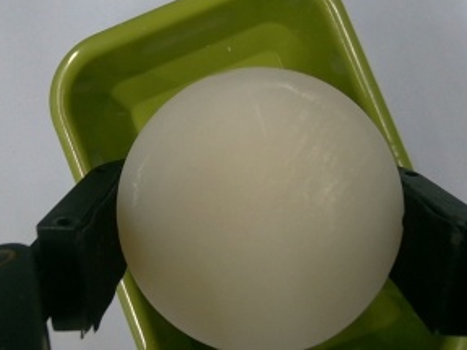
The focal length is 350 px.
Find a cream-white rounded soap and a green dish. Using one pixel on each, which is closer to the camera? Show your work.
Cream-white rounded soap: pixel (261, 208), depth ≈ 6.8 cm
Green dish: pixel (266, 20), depth ≈ 11.7 cm
Comparison: 6.8 < 11.7
Closer to the camera: cream-white rounded soap
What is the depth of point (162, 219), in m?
0.072
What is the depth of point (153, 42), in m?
0.109
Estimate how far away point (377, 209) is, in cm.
7.2
